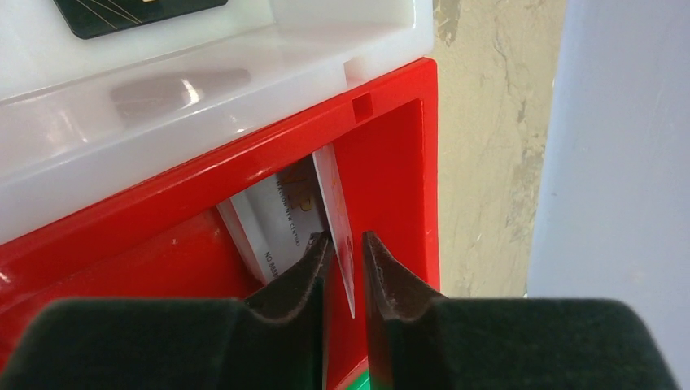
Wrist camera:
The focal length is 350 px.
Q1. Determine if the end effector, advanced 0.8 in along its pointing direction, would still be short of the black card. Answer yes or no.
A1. Yes.

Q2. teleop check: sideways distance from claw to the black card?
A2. Left 3.1 in.

